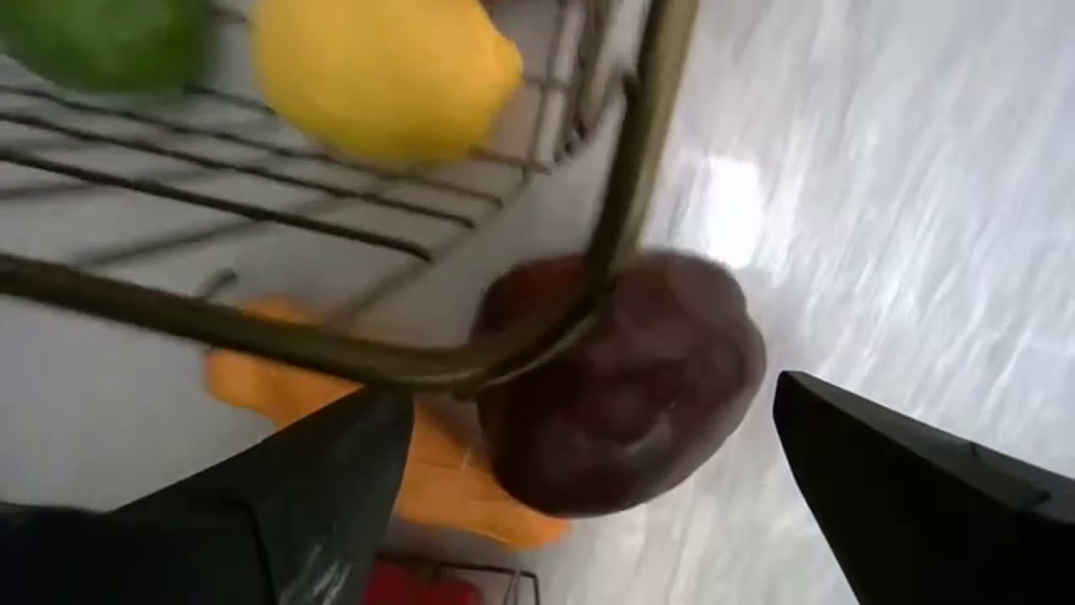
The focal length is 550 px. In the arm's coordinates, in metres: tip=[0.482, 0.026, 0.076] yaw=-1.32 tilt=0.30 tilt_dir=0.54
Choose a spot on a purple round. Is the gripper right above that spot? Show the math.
Purple round: pixel (622, 378)
Going straight down, the gripper lands at: (595, 387)
Error right in the image ≈ 0.006 m
Error up in the image ≈ 0.002 m
Image right, in the arm's axes = (cos(yaw), sin(yaw)) = (cos(-1.32), sin(-1.32)) = (0.248, -0.969)
Image up, in the arm's axes = (-sin(yaw), cos(yaw)) = (0.969, 0.248)
Move = error right · image right + error up · image up = 0.006 · (0.248, -0.969) + 0.002 · (0.969, 0.248) = (0.003, -0.005) m
Goal = tip + move = (0.482, 0.026) + (0.003, -0.005) = (0.485, 0.021) m
Length of the move = √(0.003² + (-0.005)²) = 0.006 m
Lined up (within 0.02 m)? 0.006 < 0.02, so yes
